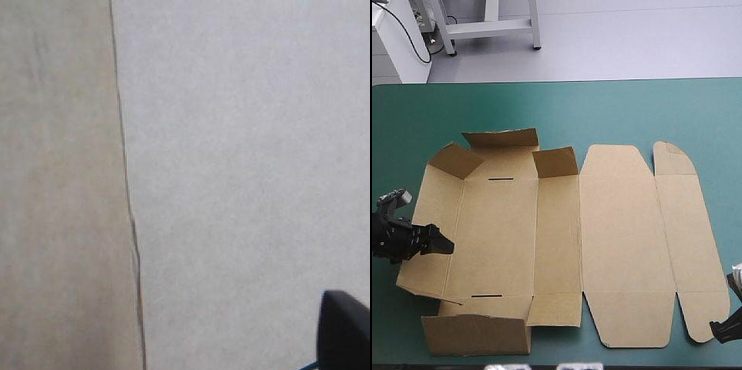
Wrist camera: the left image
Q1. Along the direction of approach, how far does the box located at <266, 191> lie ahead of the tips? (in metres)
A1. 0.086

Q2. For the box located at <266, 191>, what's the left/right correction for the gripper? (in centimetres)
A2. right by 3.3

